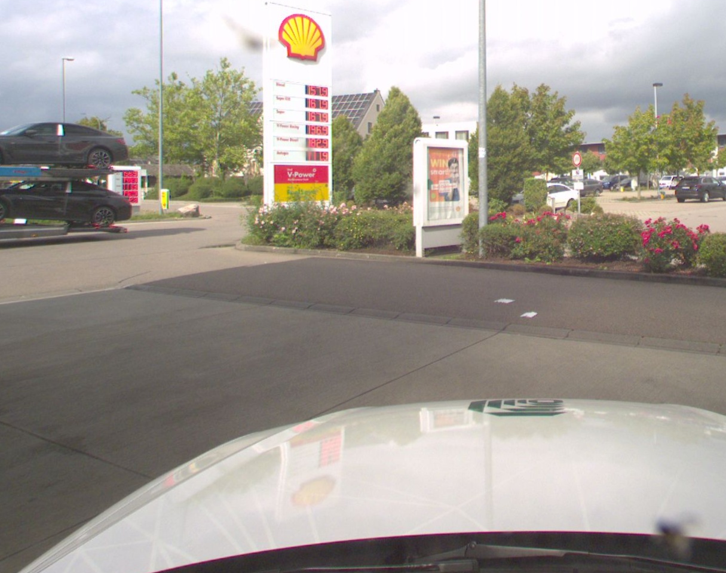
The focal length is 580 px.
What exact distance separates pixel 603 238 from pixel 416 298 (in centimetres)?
375

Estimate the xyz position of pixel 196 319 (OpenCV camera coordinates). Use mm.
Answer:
(-1958, 345, 8133)

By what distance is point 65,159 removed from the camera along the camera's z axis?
20.1m

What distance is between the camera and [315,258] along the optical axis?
13.9 meters

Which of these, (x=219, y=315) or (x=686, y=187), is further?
(x=686, y=187)

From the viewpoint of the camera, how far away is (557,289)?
8.22 m

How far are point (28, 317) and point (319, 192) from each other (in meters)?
10.8

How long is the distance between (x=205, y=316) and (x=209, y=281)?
3.29 metres

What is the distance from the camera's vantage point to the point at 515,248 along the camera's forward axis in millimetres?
11477

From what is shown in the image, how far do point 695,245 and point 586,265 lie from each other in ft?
6.17

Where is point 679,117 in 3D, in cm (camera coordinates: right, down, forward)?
(2224, -1143, 3622)

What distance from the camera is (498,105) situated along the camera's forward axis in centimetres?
2524

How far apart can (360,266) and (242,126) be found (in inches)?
2149

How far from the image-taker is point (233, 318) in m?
7.96

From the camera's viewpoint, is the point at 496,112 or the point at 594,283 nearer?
the point at 594,283

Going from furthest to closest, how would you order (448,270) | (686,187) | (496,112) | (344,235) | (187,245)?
(686,187)
(496,112)
(187,245)
(344,235)
(448,270)

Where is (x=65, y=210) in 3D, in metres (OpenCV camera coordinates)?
(-8.71, -2.47, 20.30)

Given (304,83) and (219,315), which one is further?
(304,83)

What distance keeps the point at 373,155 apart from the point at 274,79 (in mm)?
15713

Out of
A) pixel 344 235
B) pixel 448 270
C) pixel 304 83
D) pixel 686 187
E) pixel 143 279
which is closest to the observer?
pixel 448 270

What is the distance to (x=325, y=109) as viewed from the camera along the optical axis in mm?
18405

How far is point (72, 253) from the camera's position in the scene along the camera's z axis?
18.0m

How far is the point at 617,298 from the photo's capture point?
7413 millimetres
